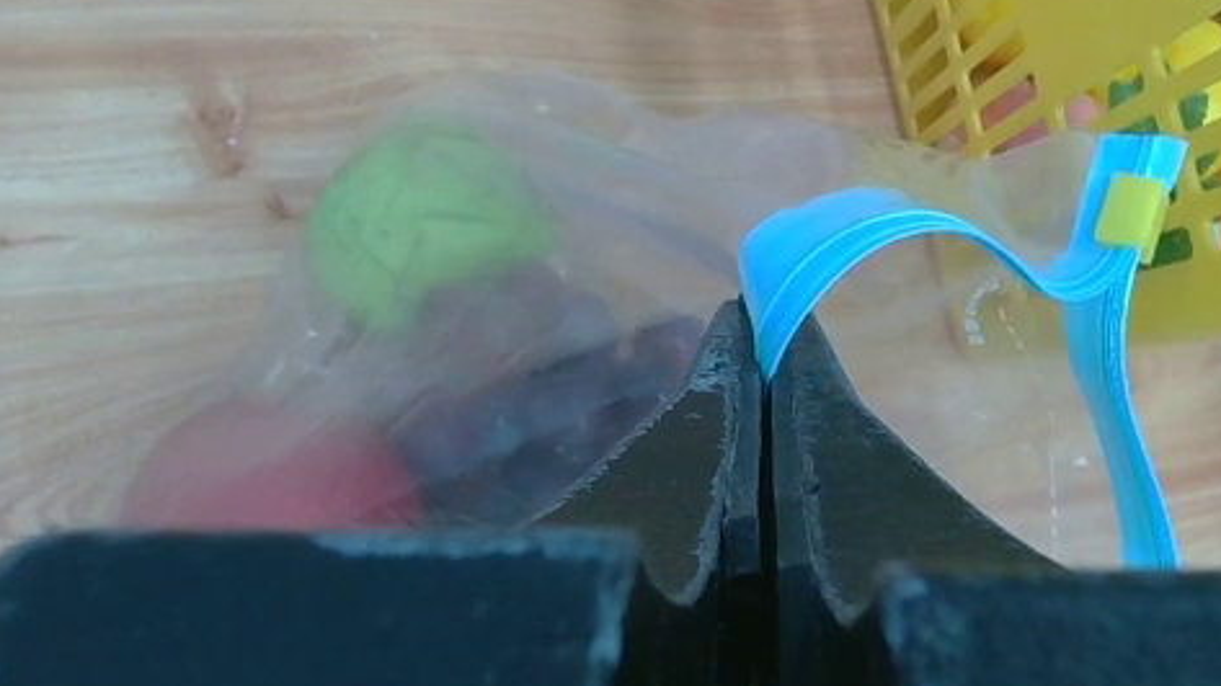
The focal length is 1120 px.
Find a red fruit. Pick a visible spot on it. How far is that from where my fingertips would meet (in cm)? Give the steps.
Where the fingertips would meet: at (768, 329), depth ≈ 14.9 cm
Red fruit: at (262, 465), depth ≈ 32.8 cm
Ahead = object depth − fingertip depth = 32.8 − 14.9 = 17.9 cm
Right of the fingertips ≈ -15.1 cm
Down from the fingertips ≈ 6.1 cm
Straight-line distance = √(ahead² + right² + down²) = √(17.9² + (-15.1)² + 6.1²) = 24.2 cm
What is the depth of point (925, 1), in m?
0.402
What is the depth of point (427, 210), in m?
0.359
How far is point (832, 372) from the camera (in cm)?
12.0
